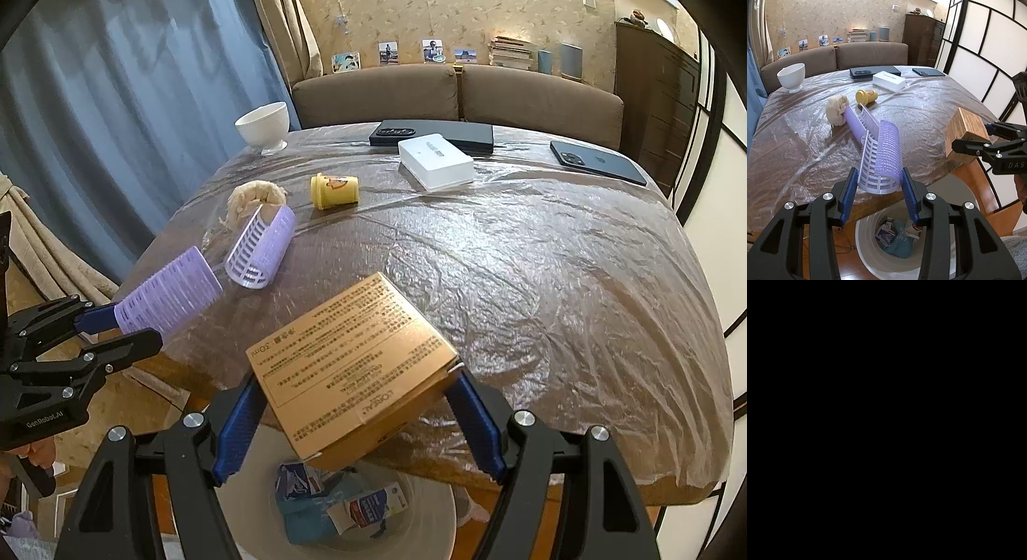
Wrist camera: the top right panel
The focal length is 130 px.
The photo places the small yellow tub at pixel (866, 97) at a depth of 25.4 centimetres.
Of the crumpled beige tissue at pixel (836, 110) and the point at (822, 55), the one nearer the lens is the crumpled beige tissue at pixel (836, 110).
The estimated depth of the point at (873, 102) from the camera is 28.0 centimetres.
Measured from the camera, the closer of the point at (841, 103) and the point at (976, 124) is the point at (976, 124).
